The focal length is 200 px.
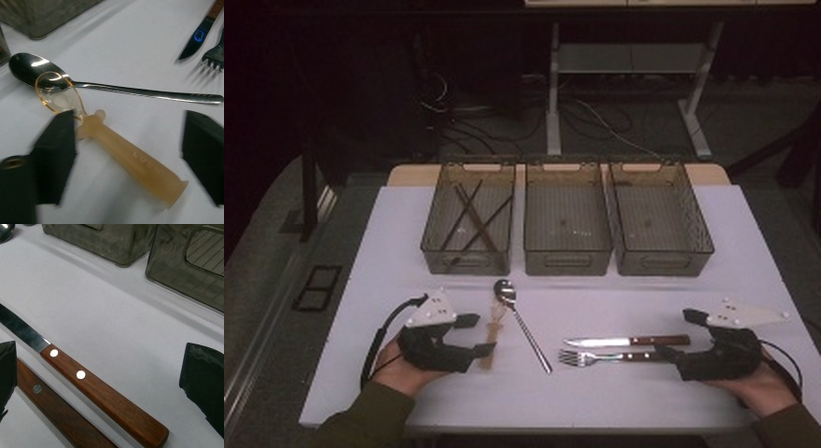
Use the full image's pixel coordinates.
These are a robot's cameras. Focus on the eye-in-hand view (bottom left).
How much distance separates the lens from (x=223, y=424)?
0.078 metres

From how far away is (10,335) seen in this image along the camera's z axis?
0.160 metres

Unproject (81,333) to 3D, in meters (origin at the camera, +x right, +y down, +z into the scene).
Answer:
(-0.025, -0.002, 0.167)

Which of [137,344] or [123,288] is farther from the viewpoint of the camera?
[123,288]

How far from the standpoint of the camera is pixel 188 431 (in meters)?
0.127

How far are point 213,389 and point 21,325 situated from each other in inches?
5.65

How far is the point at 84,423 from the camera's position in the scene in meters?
0.114

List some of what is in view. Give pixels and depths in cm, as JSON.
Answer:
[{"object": "knife", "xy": [77, 373], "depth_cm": 13.4}]

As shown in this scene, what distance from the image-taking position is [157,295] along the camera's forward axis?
0.668 feet

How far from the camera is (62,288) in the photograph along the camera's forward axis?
0.202m

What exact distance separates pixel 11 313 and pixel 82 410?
0.109 m

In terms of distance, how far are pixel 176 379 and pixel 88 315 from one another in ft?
0.288

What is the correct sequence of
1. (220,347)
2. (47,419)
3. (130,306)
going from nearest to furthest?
(47,419) < (220,347) < (130,306)

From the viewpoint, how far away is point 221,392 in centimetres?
7.8

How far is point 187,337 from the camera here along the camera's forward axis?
0.567 ft

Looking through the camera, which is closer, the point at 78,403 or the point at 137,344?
the point at 78,403

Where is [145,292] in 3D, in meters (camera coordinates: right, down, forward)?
(0.032, -0.042, 0.205)

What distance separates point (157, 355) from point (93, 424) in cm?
6.9
